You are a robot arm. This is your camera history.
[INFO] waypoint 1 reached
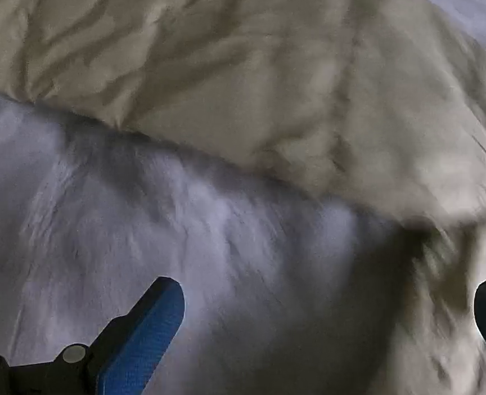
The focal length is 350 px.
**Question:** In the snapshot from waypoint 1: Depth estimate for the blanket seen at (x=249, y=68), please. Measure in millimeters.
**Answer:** ~145 mm

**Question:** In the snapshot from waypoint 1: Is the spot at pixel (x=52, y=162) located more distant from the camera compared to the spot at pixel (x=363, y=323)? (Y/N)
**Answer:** N

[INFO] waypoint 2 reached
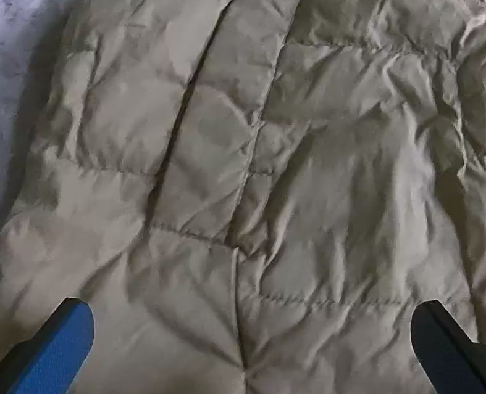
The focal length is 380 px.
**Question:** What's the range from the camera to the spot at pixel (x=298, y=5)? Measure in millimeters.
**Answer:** ~196 mm

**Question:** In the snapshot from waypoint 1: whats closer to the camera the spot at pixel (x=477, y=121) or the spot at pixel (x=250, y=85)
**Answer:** The spot at pixel (x=250, y=85)

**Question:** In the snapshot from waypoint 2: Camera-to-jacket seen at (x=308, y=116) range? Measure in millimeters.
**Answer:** ~180 mm

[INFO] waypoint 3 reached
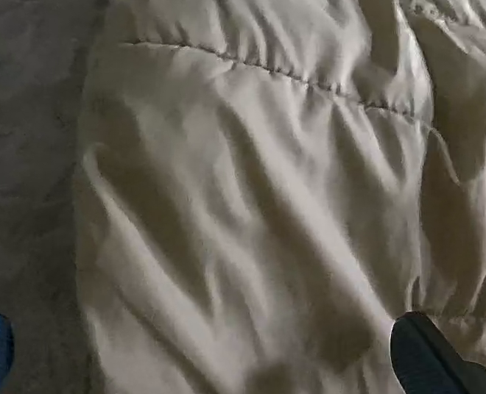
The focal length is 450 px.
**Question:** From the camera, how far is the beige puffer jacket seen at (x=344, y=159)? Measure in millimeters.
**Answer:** ~124 mm

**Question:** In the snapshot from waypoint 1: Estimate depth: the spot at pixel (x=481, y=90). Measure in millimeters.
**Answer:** ~175 mm

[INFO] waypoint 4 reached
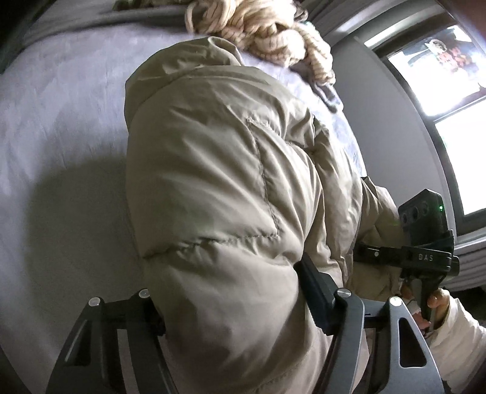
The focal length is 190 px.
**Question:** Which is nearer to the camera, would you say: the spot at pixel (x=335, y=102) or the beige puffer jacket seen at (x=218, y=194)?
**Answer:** The beige puffer jacket seen at (x=218, y=194)

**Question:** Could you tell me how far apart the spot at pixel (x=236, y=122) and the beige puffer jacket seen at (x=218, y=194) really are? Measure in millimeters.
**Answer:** ~38 mm

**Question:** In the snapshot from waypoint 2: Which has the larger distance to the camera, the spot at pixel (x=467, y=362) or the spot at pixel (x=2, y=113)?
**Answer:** The spot at pixel (x=2, y=113)

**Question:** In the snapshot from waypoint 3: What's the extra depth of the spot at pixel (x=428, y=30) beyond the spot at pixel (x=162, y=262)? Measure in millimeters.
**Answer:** ~42 mm

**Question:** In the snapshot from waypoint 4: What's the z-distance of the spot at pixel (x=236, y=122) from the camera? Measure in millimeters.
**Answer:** ~85 mm

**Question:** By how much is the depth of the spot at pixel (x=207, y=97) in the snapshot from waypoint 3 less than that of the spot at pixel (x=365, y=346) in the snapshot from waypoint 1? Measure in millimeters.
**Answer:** 35 mm

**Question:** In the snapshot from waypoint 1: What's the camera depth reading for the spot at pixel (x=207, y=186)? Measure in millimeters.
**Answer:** ~150 mm

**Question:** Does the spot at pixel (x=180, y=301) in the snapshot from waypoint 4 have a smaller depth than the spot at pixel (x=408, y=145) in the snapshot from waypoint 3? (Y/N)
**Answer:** Y

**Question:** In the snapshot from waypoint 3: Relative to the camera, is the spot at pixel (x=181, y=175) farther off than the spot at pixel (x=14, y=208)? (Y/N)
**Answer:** N

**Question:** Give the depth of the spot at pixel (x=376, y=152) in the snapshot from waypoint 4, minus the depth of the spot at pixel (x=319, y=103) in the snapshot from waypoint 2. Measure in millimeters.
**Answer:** 586 mm

